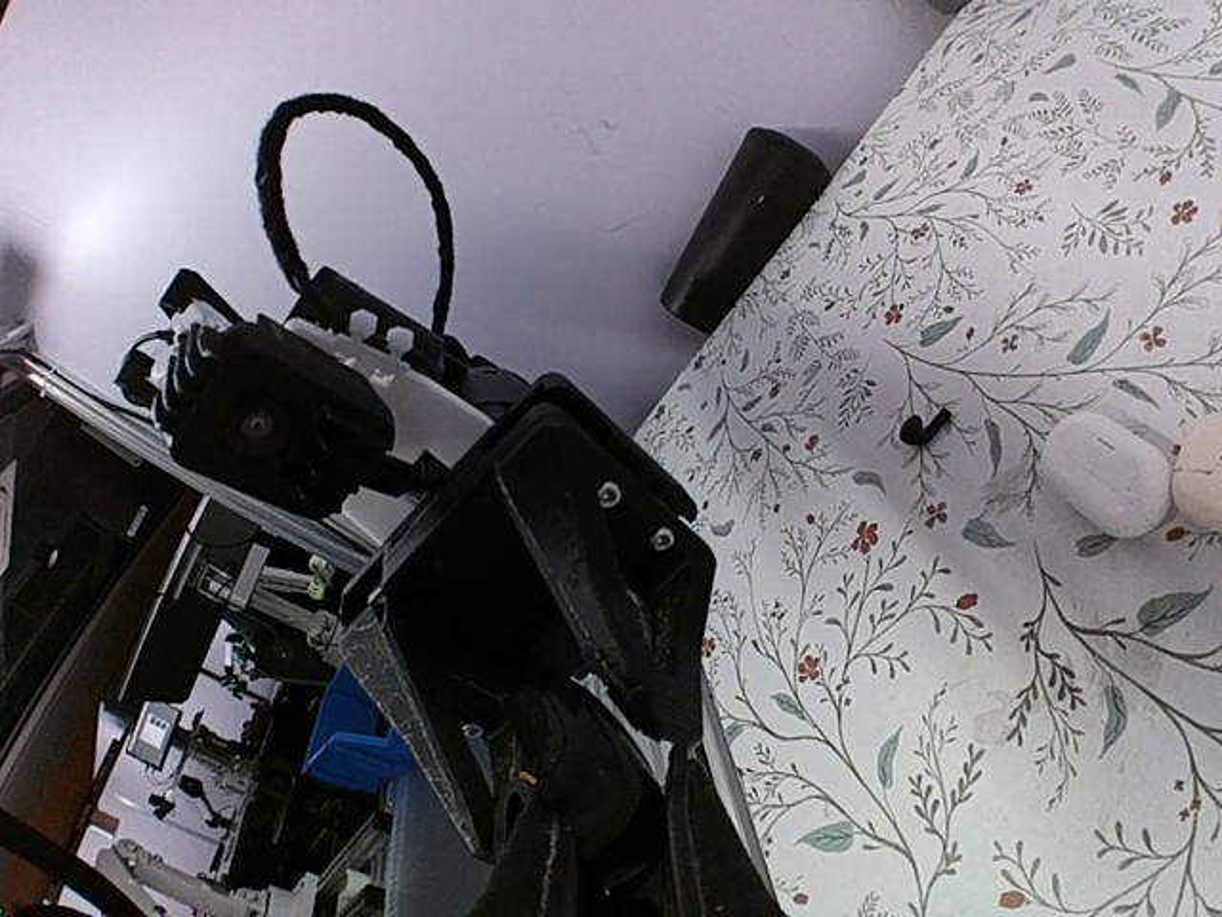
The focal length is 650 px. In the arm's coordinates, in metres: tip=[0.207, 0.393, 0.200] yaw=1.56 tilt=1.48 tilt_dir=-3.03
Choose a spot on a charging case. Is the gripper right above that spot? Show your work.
Charging case: pixel (1104, 469)
Spot straight below the gripper: (1060, 871)
Error right in the picture ≈ 0.094 m
Error up in the picture ≈ 0.114 m
Picture right, in the arm's axes = (cos(yaw), sin(yaw)) = (cos(1.56), sin(1.56)) = (0.011, 1.000)
Picture up, in the arm's axes = (-sin(yaw), cos(yaw)) = (-1.000, 0.011)
Move = error right × picture right + error up × picture up = 0.094 × (0.011, 1.000) + 0.114 × (-1.000, 0.011) = (-0.113, 0.095) m
Target = tip + move = (0.207, 0.393) + (-0.113, 0.095) = (0.094, 0.488) m
Length of the move = √((-0.113)² + 0.095²) = 0.148 m
Lined up (within 0.02 m)? 0.148 ≥ 0.02, so no
